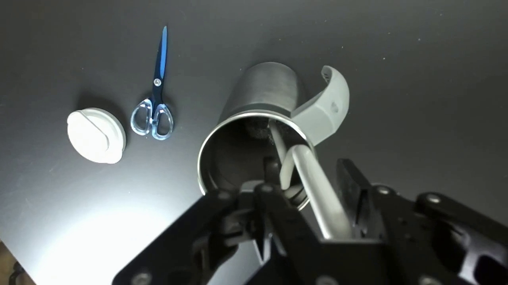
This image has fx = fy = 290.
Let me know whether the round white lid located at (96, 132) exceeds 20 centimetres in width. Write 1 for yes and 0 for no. 0
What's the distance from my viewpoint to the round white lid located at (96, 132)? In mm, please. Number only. 440
